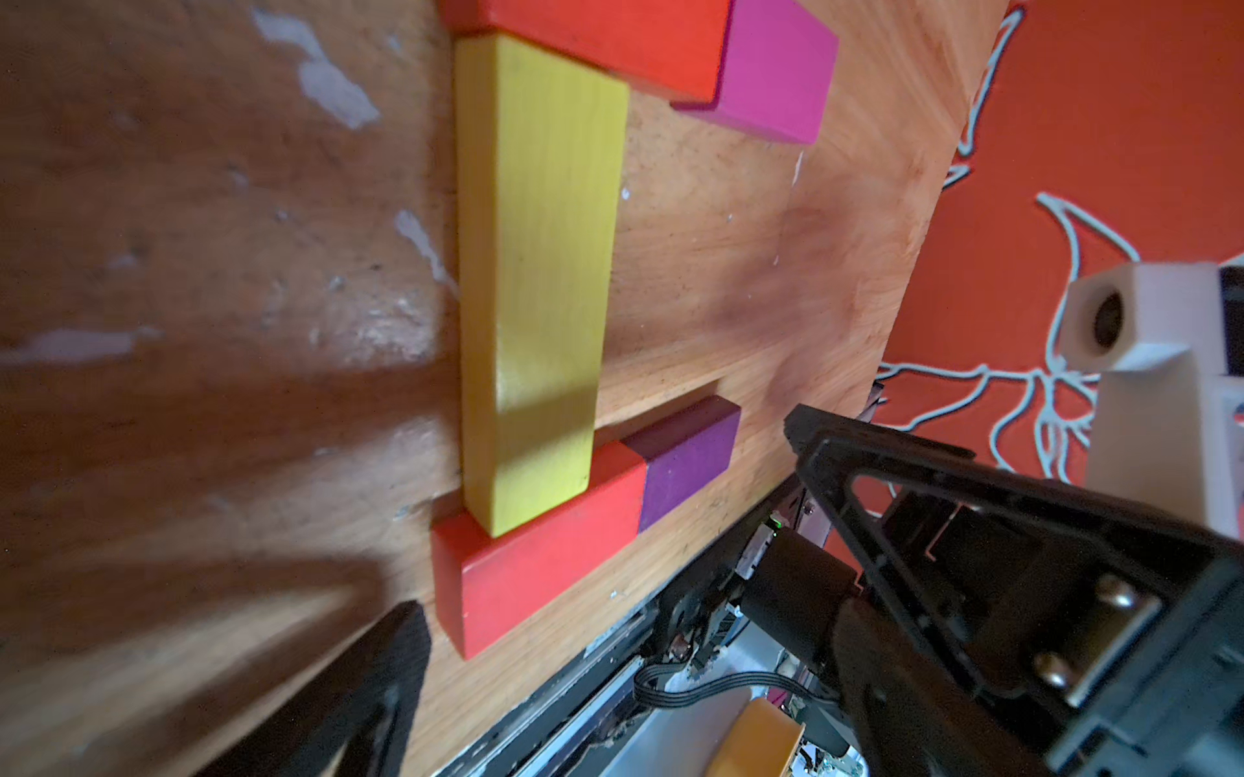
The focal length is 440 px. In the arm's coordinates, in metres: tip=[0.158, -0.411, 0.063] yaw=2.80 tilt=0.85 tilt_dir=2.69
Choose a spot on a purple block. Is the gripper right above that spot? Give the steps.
Purple block: at (684, 446)
Where the gripper would land: (547, 547)
Error right in the image ≈ 0.057 m
Error up in the image ≈ -0.003 m
Image right, in the arm's axes = (cos(yaw), sin(yaw)) = (cos(2.80), sin(2.80)) = (-0.942, 0.335)
Image up, in the arm's axes = (-sin(yaw), cos(yaw)) = (-0.335, -0.942)
Move = error right × image right + error up × image up = 0.057 × (-0.942, 0.335) + (-0.003) × (-0.335, -0.942) = (-0.053, 0.022) m
Goal = tip + move = (0.158, -0.411) + (-0.053, 0.022) = (0.105, -0.389) m
Length of the move = √((-0.053)² + 0.022²) = 0.057 m
Lined up (within 0.02 m)? 0.057 ≥ 0.02, so no
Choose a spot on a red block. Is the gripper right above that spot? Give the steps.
Red block: at (499, 578)
Where the gripper would land: (547, 547)
Error right in the image ≈ -0.013 m
Error up in the image ≈ 0.002 m
Image right, in the arm's axes = (cos(yaw), sin(yaw)) = (cos(2.80), sin(2.80)) = (-0.942, 0.335)
Image up, in the arm's axes = (-sin(yaw), cos(yaw)) = (-0.335, -0.942)
Move = error right × image right + error up × image up = -0.013 × (-0.942, 0.335) + 0.002 × (-0.335, -0.942) = (0.012, -0.006) m
Goal = tip + move = (0.158, -0.411) + (0.012, -0.006) = (0.170, -0.417) m
Length of the move = √(0.012² + (-0.006)²) = 0.013 m
Lined up (within 0.02 m)? 0.013 < 0.02, so yes
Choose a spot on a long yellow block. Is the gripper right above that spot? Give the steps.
Long yellow block: at (541, 111)
Where the gripper would land: (547, 547)
Error right in the image ≈ 0.010 m
Error up in the image ≈ 0.091 m
Image right, in the arm's axes = (cos(yaw), sin(yaw)) = (cos(2.80), sin(2.80)) = (-0.942, 0.335)
Image up, in the arm's axes = (-sin(yaw), cos(yaw)) = (-0.335, -0.942)
Move = error right × image right + error up × image up = 0.010 × (-0.942, 0.335) + 0.091 × (-0.335, -0.942) = (-0.040, -0.082) m
Goal = tip + move = (0.158, -0.411) + (-0.040, -0.082) = (0.118, -0.493) m
Length of the move = √((-0.040)² + (-0.082)²) = 0.091 m
Lined up (within 0.02 m)? 0.091 ≥ 0.02, so no
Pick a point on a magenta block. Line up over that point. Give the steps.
Magenta block: at (779, 52)
Where the gripper would land: (547, 547)
Error right in the image ≈ 0.085 m
Error up in the image ≈ 0.101 m
Image right, in the arm's axes = (cos(yaw), sin(yaw)) = (cos(2.80), sin(2.80)) = (-0.942, 0.335)
Image up, in the arm's axes = (-sin(yaw), cos(yaw)) = (-0.335, -0.942)
Move = error right × image right + error up × image up = 0.085 × (-0.942, 0.335) + 0.101 × (-0.335, -0.942) = (-0.114, -0.067) m
Goal = tip + move = (0.158, -0.411) + (-0.114, -0.067) = (0.044, -0.478) m
Length of the move = √((-0.114)² + (-0.067)²) = 0.132 m
Lined up before moving (within 0.02 m)? 0.132 ≥ 0.02, so no
